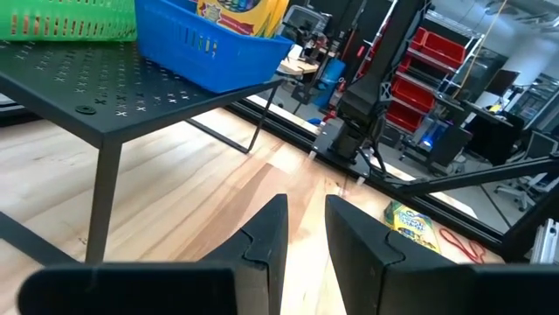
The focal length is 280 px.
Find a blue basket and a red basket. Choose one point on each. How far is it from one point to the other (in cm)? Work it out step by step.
Blue basket: at (228, 60), depth ≈ 23.5 cm
Red basket: at (441, 48), depth ≈ 354.4 cm
Gap in the image plane ≈ 245.3 cm
Depth gap = 354.4 - 23.5 = 330.9 cm
Straight-line distance = √(gap in the image plane² + depth gap²) = √(245.3² + 330.9²) = 411.9 cm
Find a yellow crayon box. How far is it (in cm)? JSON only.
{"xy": [406, 221], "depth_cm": 44.9}
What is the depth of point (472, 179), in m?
0.50
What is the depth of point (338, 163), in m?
0.55
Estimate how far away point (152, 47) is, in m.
0.25
